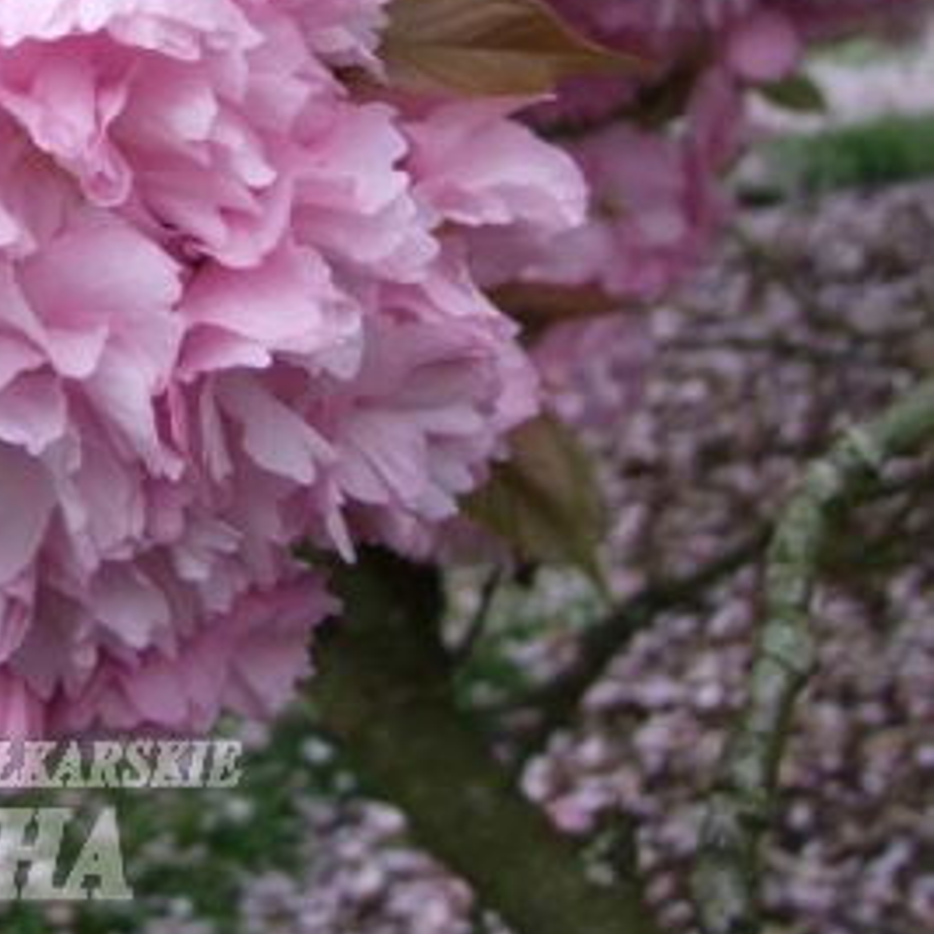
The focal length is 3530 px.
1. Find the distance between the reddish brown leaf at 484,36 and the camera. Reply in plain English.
The reddish brown leaf at 484,36 lies at roughly 44.2 cm from the camera.
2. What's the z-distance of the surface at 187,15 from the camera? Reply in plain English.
The surface at 187,15 sits 39.5 cm from the camera.
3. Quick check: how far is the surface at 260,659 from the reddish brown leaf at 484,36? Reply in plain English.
The Euclidean distance from the surface at 260,659 to the reddish brown leaf at 484,36 measures 8.2 cm.
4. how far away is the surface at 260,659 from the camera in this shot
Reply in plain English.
The camera sees the surface at 260,659 at a depth of 43.0 cm.
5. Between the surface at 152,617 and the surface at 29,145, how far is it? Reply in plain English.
Straight-line distance, the surface at 29,145 to the surface at 152,617: 5.8 cm.
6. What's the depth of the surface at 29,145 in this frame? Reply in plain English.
From the lens, the surface at 29,145 is about 39.8 cm away.
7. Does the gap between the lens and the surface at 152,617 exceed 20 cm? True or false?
true
